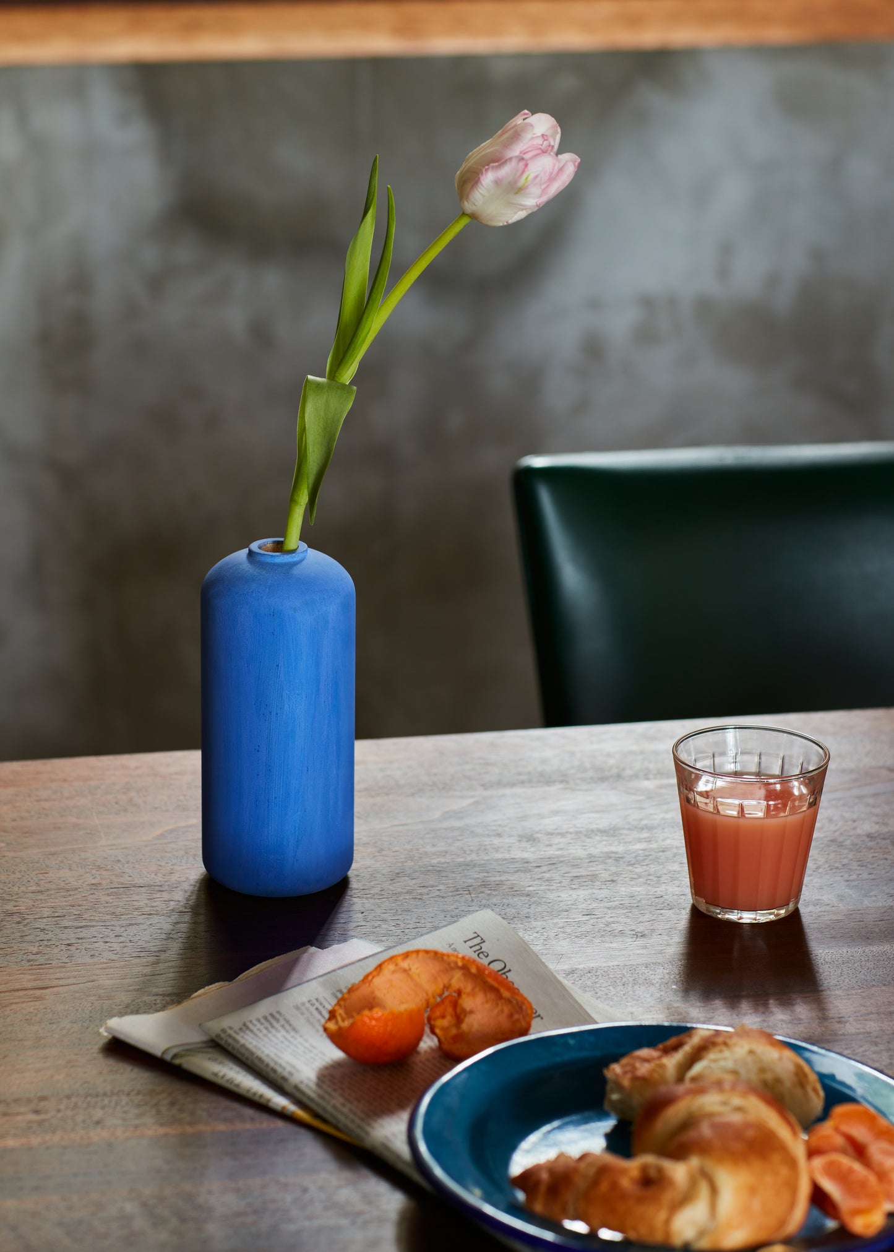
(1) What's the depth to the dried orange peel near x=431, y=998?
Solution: ~0.918 m
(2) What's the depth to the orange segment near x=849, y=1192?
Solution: ~0.771 m
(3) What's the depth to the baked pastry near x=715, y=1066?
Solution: ~0.821 m
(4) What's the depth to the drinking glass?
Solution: ~1.058 m
